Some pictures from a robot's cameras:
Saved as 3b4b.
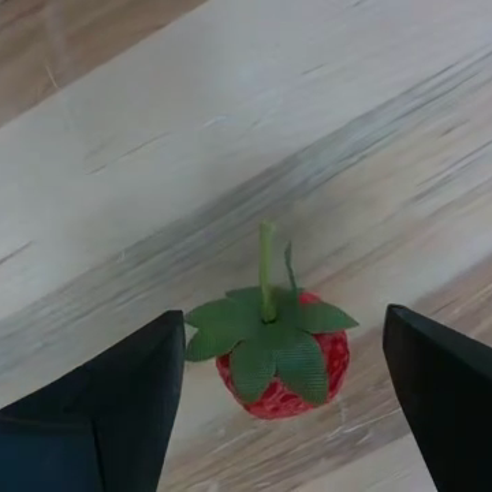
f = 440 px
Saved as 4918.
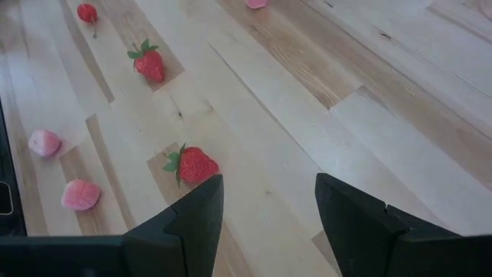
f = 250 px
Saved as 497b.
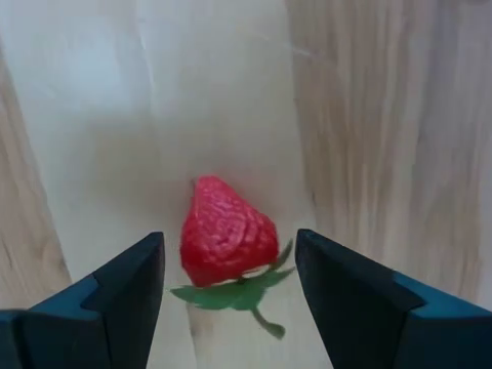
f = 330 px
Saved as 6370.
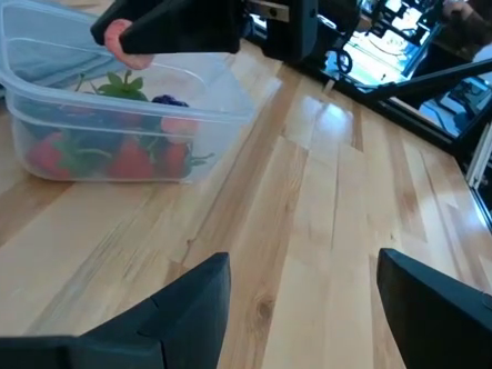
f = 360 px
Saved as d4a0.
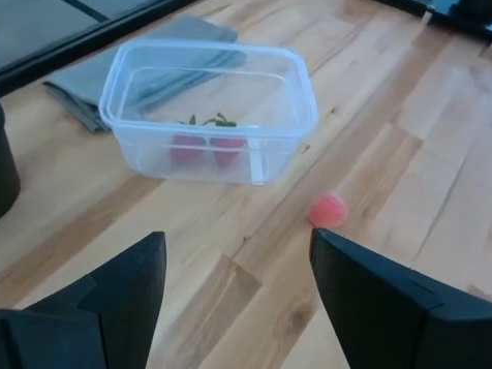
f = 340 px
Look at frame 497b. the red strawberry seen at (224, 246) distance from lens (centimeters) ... 9.5
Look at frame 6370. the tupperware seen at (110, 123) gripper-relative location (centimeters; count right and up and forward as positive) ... (-11.1, +2.6, +13.4)
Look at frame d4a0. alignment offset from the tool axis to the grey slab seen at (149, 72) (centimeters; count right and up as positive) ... (-6.9, +4.9)
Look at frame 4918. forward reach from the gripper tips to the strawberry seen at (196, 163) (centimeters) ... 10.5
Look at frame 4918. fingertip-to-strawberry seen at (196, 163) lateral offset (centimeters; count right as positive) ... -5.6
